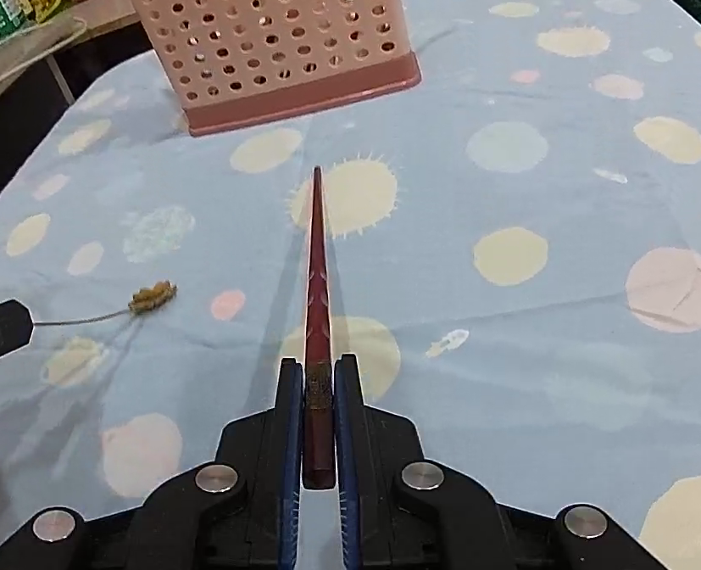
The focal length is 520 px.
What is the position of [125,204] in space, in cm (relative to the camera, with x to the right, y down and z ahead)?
(-16.0, -5.6, 34.7)

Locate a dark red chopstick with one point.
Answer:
(318, 261)

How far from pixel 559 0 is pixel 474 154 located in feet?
0.894

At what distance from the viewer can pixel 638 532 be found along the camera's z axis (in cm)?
14.4

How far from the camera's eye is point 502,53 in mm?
366

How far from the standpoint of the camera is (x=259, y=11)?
31.3 centimetres

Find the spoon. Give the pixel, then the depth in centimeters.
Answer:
(151, 296), 27.1 centimeters

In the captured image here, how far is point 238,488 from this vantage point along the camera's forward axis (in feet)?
0.242

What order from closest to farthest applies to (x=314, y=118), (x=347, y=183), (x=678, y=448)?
(x=678, y=448), (x=347, y=183), (x=314, y=118)

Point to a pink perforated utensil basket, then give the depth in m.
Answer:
(278, 32), 0.324 m

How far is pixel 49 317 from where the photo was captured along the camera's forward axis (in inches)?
11.23

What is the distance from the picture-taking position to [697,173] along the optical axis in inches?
9.39

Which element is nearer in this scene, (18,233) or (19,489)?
(19,489)

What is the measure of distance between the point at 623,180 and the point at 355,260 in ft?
0.488

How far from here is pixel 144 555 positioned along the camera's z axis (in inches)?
2.29

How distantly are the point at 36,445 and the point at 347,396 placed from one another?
205 mm

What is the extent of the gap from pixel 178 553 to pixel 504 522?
0.148ft

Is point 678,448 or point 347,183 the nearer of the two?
point 678,448

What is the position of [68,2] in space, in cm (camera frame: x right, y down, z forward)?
(-56.1, -55.7, 82.8)

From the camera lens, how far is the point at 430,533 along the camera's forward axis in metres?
0.070
